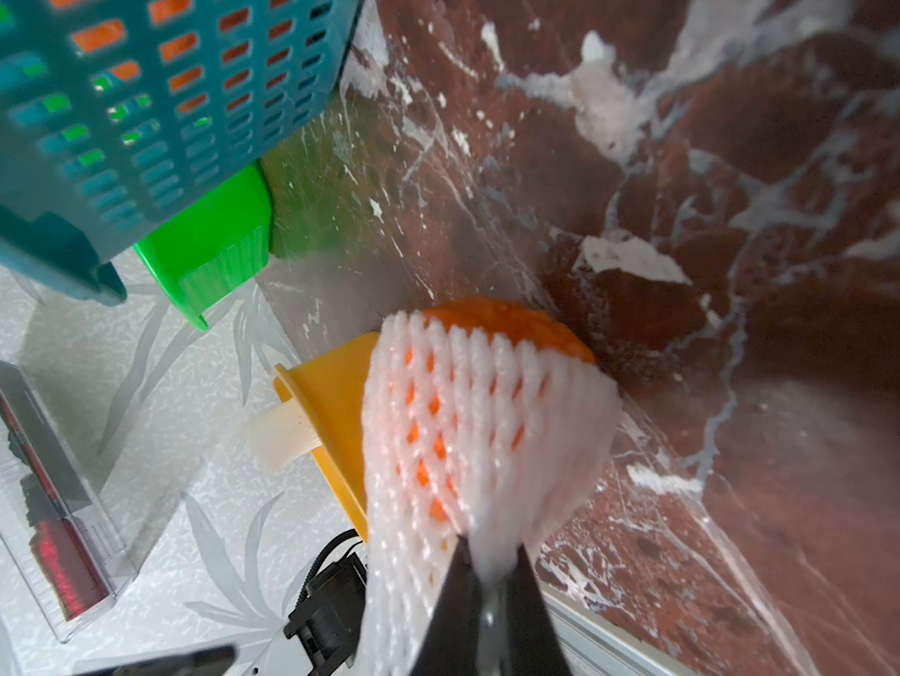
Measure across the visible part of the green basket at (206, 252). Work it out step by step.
Real size ≈ 9.7 cm
Edge pixels: (164, 291), (271, 215)
Size in pixels = sqrt((271 - 164)^2 + (291 - 215)^2) = 131 px
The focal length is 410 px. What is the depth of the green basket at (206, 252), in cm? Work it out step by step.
Distance from the camera = focal length * real size / size in pixels = 410 * 9.7 / 131 = 30.4 cm
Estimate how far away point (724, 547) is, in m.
0.115
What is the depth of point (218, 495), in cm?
66.9
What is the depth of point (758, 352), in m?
0.082
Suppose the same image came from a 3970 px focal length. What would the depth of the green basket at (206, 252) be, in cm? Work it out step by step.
Distance from the camera = focal length * real size / size in pixels = 3970 * 9.7 / 131 = 294.0 cm
